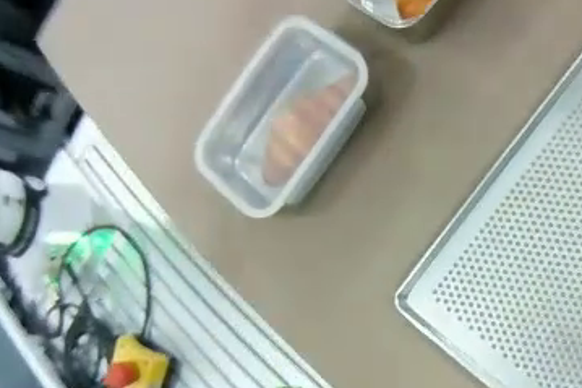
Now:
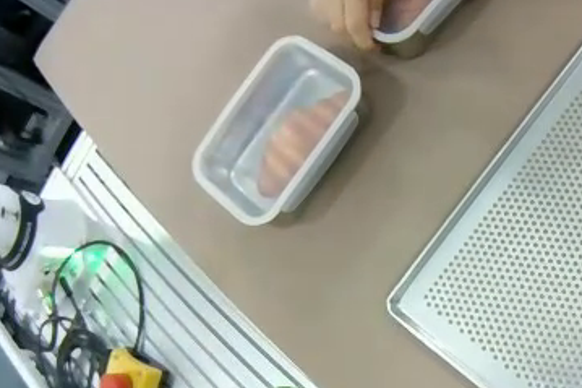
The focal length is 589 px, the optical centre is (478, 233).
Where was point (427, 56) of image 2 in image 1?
[436, 39]
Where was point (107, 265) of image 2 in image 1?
[114, 249]
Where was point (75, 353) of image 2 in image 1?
[82, 339]
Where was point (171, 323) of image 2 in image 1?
[178, 310]
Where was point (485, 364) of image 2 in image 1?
[495, 362]
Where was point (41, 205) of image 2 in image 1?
[45, 190]
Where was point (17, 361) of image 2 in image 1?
[24, 349]
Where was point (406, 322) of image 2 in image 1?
[414, 318]
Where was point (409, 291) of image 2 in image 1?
[417, 286]
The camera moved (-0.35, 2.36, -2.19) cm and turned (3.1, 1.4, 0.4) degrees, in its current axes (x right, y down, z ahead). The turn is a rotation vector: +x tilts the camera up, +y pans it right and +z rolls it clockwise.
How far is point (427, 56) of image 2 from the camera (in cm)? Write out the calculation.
In image 1: (436, 39)
Lens distortion: too large to triangulate
Depth by eye ≈ 62.3 cm
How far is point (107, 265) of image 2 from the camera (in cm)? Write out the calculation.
In image 1: (114, 249)
Lens distortion: too large to triangulate
Depth by eye ≈ 81.3 cm
